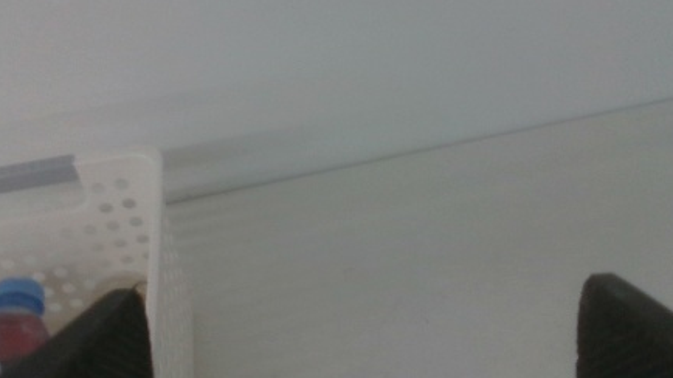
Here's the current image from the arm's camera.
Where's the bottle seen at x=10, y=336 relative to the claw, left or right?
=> left
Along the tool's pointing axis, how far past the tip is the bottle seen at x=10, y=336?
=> 25.6 centimeters
